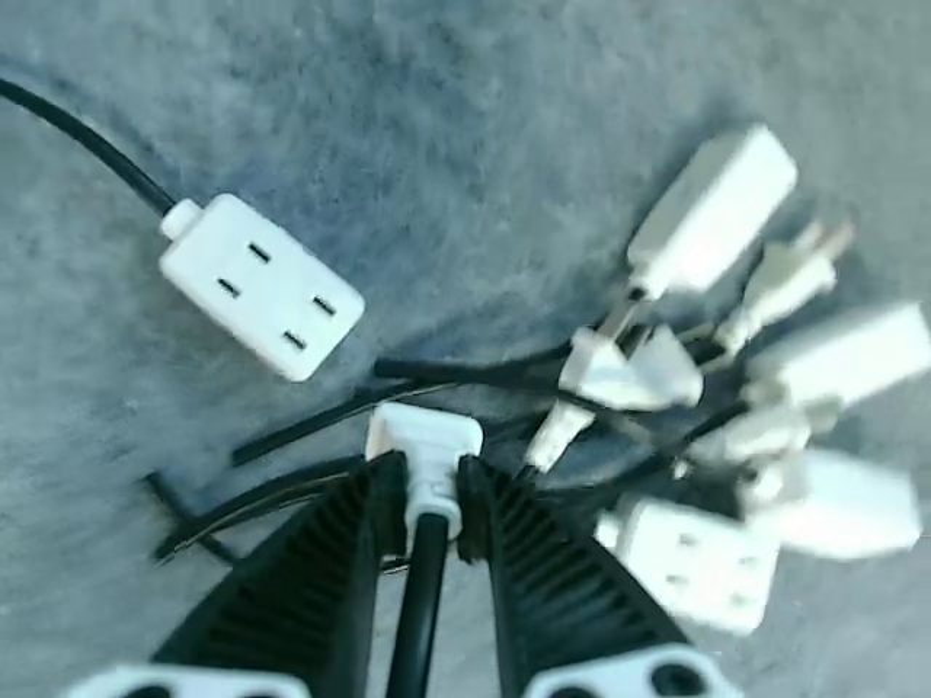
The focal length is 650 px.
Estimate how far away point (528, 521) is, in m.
0.110
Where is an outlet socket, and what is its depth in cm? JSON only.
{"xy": [264, 285], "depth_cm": 17.4}
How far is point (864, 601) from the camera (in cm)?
23.9
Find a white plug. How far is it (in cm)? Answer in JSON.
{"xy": [424, 444], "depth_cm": 13.7}
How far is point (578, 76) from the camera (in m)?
0.209
